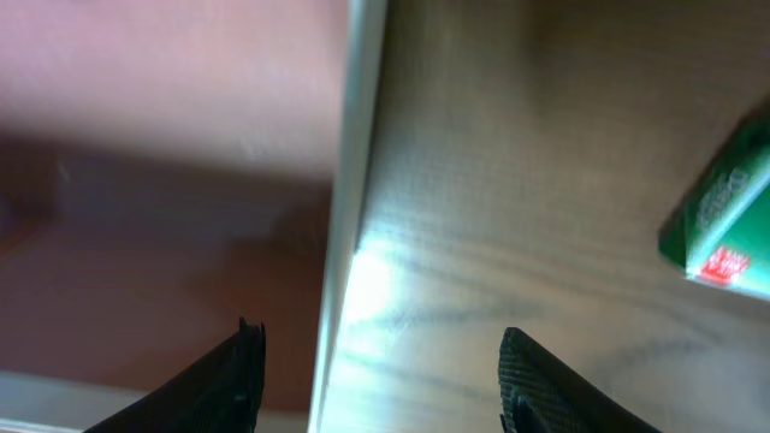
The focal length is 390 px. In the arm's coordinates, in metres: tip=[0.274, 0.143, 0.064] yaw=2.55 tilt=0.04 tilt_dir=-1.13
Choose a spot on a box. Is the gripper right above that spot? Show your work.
Box: pixel (715, 233)
Going straight down, the gripper lands at: (388, 224)
Offset right in the image ~ 0.114 m
Offset up in the image ~ 0.012 m (measured in the arm's xy plane; from this camera angle, the point appears below the landing spot)
Image right, in the arm's axes = (cos(yaw), sin(yaw)) = (cos(2.55), sin(2.55)) = (-0.830, 0.558)
Image up, in the arm's axes = (-sin(yaw), cos(yaw)) = (-0.558, -0.830)
Move = offset right * image right + offset up * image up = 0.114 * (-0.830, 0.558) + 0.012 * (-0.558, -0.830) = (-0.101, 0.054) m
Goal = tip + move = (0.274, 0.143) + (-0.101, 0.054) = (0.173, 0.197) m
Distance to move = sqrt((-0.101)**2 + 0.054**2) = 0.115 m
Lined up (within 0.02 m)? 0.115 >= 0.02, so no
